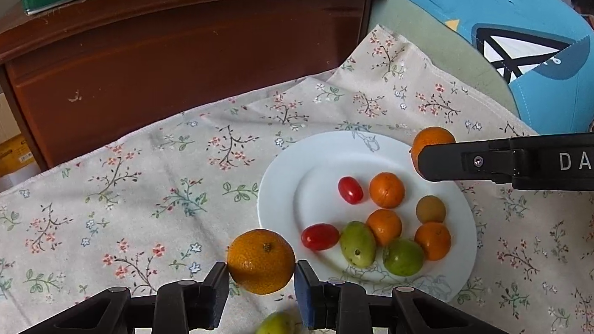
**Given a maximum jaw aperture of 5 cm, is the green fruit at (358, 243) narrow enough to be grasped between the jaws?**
yes

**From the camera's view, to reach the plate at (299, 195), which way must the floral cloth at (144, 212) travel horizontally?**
right

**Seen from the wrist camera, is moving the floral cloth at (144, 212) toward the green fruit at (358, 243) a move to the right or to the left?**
right

